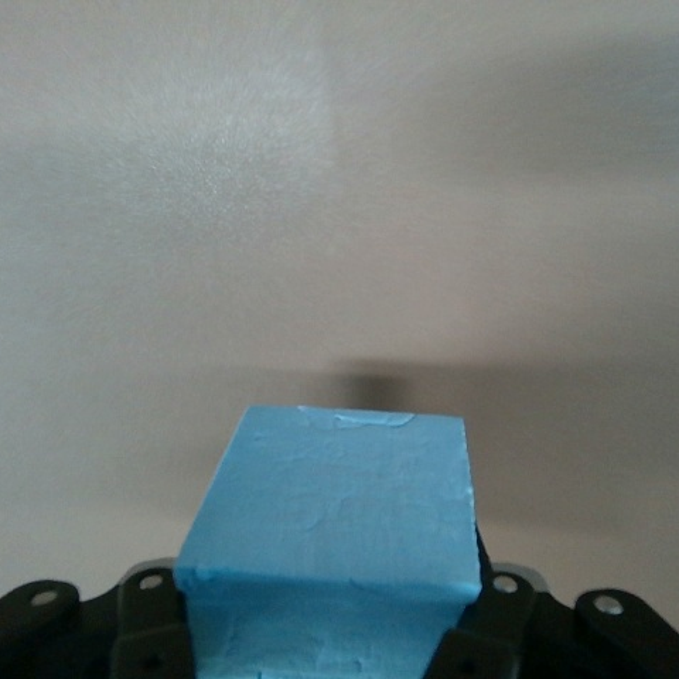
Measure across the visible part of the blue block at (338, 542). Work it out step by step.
True span: about 6.0 cm
Endpoints: (186, 542), (476, 542)
Span in the image = 476 - 186 = 290 px
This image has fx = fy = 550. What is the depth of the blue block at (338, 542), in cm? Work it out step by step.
Distance from the camera = focal length * true span / span in the image = 550 * 6.0 / 290 = 11.4 cm
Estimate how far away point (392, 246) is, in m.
0.176
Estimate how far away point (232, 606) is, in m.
0.108
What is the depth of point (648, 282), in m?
0.167
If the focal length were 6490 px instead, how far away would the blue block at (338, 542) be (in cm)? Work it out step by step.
Distance from the camera = focal length * true span / span in the image = 6490 * 6.0 / 290 = 134.3 cm
